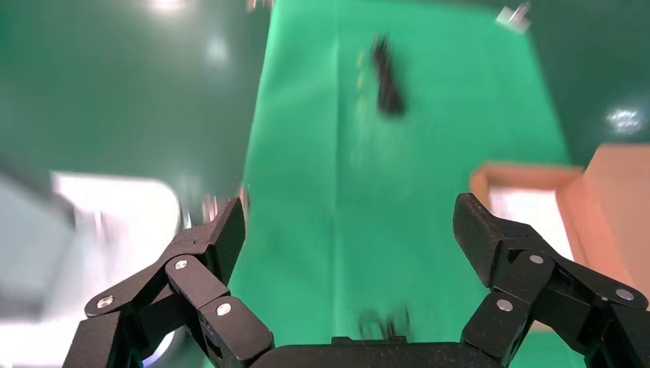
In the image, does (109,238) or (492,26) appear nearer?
(109,238)

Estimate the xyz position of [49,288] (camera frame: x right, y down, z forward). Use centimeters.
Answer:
(-34.4, 12.5, 41.0)

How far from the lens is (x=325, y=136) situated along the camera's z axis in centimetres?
55.1

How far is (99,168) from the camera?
0.483 metres

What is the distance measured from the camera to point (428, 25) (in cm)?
69.7

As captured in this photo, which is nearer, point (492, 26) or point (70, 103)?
point (70, 103)

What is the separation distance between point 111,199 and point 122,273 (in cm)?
10.8

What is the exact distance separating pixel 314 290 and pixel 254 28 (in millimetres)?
488

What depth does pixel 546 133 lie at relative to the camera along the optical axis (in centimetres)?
61.8

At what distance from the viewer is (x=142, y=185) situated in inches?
18.85

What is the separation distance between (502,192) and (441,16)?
0.412 metres

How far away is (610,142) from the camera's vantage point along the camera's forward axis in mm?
634

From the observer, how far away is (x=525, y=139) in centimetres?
60.5

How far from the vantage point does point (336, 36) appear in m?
0.648

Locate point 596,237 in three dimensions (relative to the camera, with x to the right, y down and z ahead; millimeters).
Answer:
(418, 77, 513)

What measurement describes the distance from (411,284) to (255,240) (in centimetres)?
22.7

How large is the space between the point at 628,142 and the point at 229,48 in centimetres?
78.0

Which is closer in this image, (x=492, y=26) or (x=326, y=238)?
(x=326, y=238)

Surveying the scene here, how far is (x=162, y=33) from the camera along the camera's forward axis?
598 mm

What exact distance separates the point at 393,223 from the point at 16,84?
24.62 inches

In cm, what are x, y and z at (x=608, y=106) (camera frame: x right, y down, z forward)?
(57.5, -16.7, 67.5)
